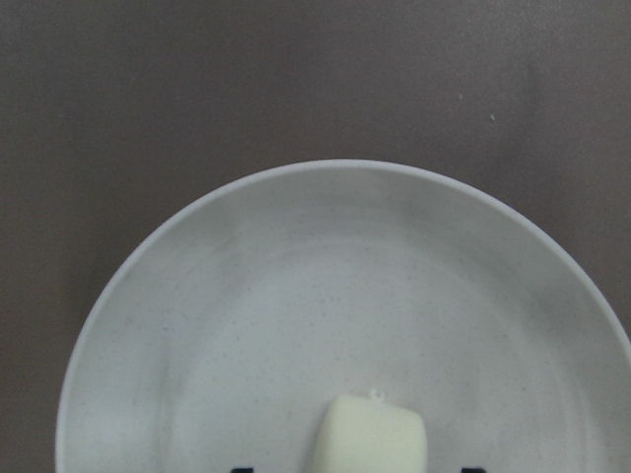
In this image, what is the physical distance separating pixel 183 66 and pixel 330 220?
90mm

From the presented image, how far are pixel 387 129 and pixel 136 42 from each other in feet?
0.368

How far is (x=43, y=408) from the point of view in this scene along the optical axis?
0.187 meters

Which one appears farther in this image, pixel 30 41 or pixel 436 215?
pixel 30 41

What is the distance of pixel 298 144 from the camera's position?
18.3 centimetres

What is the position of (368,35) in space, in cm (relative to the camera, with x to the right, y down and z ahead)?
(2.1, -8.0, 18.3)

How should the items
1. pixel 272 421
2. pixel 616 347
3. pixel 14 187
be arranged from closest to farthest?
1. pixel 616 347
2. pixel 272 421
3. pixel 14 187

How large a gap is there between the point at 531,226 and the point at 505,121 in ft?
0.166

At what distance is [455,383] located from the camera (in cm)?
16.8

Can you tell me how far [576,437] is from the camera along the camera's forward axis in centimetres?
15.8

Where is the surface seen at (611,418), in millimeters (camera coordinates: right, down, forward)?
(97, 61, 150)

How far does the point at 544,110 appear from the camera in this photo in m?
0.175

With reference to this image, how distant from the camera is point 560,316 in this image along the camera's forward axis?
15.5cm

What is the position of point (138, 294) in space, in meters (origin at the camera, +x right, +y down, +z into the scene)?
(-0.064, 0.021, 0.164)

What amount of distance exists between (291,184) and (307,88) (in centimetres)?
4.8

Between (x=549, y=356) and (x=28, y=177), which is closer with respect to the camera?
(x=549, y=356)

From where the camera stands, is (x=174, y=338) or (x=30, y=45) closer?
(x=174, y=338)

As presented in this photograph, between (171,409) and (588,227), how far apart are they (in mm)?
172

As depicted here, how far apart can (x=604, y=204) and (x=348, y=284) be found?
0.101 m

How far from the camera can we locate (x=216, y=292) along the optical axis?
175 mm

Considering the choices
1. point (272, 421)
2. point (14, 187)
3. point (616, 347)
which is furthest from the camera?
point (14, 187)

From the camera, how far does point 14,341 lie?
0.190 m

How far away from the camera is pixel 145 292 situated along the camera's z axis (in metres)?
0.165
